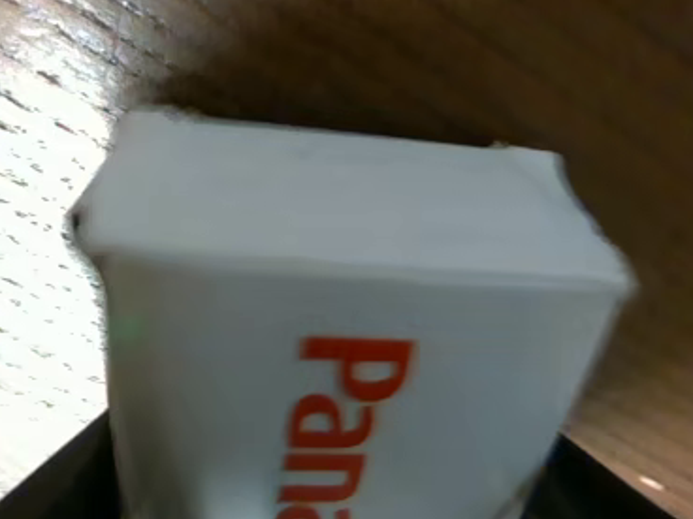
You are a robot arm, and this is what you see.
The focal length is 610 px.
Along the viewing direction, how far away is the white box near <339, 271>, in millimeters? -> About 56 millimeters from the camera.
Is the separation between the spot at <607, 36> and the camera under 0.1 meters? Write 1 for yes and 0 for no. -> 1
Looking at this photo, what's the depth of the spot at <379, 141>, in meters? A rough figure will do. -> The camera is 0.07 meters from the spot at <379, 141>.
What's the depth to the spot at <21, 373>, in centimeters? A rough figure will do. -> The camera is 9 centimeters from the spot at <21, 373>.
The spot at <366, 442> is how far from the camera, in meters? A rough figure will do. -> 0.07 meters from the camera.
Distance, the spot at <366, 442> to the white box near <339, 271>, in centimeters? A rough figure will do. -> They're about 2 centimeters apart.
